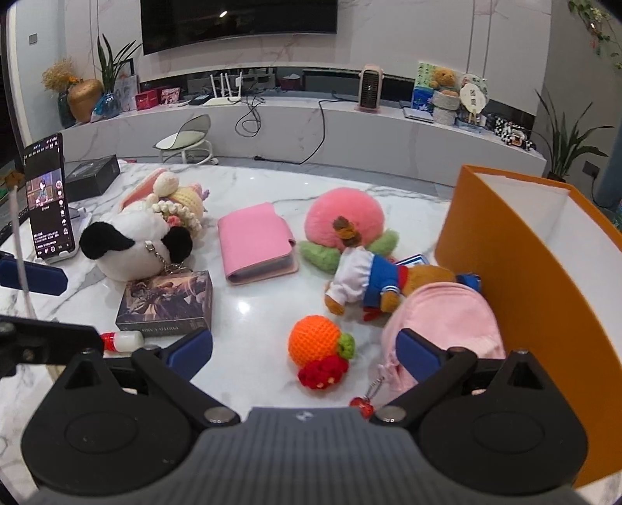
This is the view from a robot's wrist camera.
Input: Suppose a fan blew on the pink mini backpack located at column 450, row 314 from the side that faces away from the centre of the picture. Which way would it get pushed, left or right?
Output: Left.
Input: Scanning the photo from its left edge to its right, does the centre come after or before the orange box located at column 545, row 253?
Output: Before.
